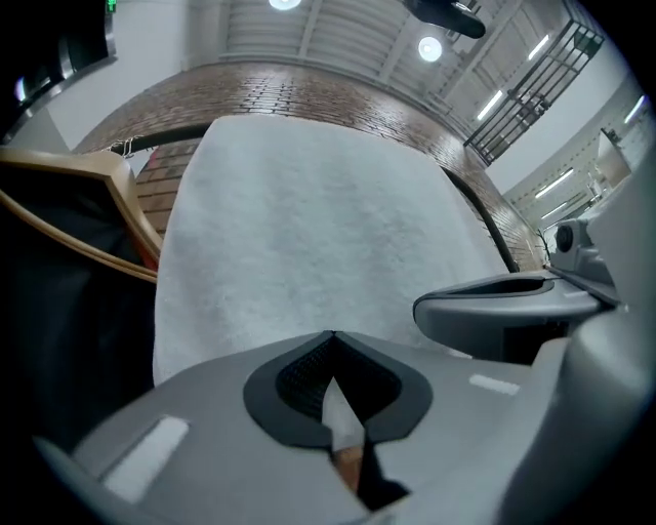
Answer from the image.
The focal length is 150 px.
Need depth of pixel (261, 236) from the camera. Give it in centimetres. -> The z-distance from the camera to pixel (261, 236) is 11.5 cm.
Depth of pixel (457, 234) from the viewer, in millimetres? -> From where the picture was taken, pixel (457, 234) is about 190 mm away.
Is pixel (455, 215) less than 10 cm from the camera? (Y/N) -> N.
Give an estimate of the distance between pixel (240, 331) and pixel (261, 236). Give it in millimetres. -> In the real scene, pixel (240, 331) and pixel (261, 236) are separated by 71 mm, point to point.
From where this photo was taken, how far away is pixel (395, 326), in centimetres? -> Pixel (395, 326) is at a depth of 12.2 cm.
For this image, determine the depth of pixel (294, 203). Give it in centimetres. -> Measured from the camera, pixel (294, 203) is 13.3 cm away.
